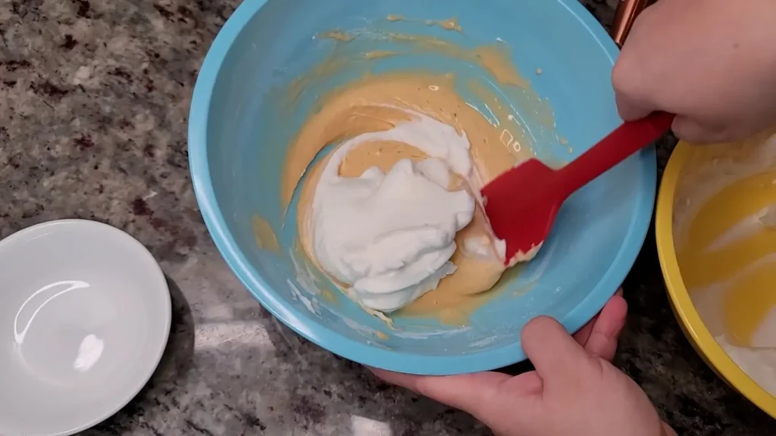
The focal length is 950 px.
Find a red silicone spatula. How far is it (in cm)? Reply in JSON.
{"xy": [550, 187], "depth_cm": 60.6}
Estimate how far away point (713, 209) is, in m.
0.651
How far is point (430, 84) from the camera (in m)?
0.695
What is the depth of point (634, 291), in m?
0.651
